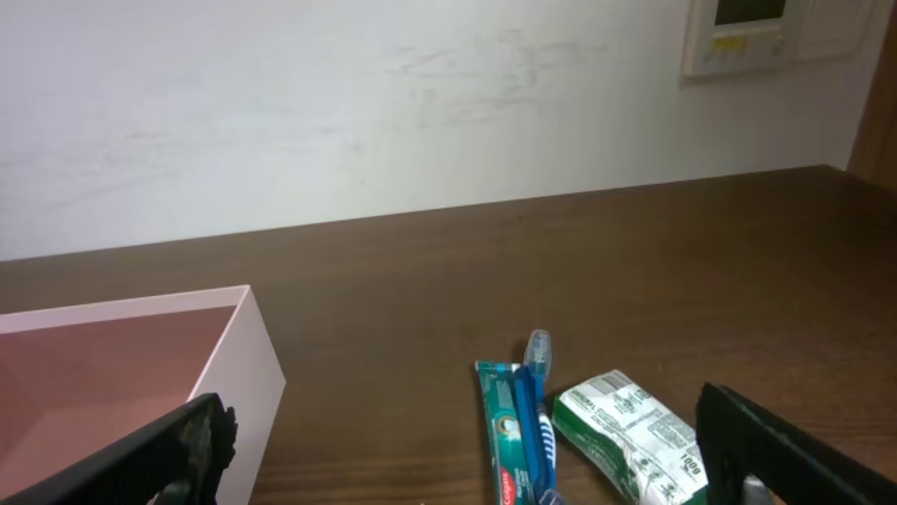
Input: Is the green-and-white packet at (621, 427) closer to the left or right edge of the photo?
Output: right
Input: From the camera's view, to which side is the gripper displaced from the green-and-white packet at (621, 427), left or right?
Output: left
